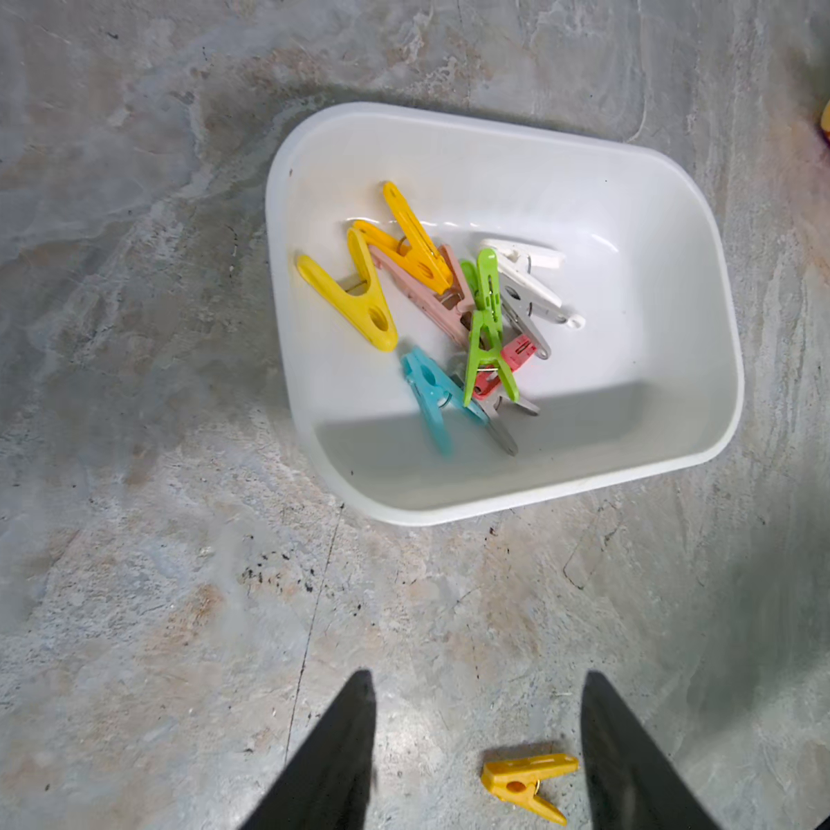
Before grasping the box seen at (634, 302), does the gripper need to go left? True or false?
False
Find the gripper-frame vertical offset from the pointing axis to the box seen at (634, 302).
Up by 12 mm
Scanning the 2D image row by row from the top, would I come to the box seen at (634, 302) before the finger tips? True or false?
True
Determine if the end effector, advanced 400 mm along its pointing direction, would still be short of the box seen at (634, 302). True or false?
False
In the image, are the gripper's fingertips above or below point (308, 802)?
Above
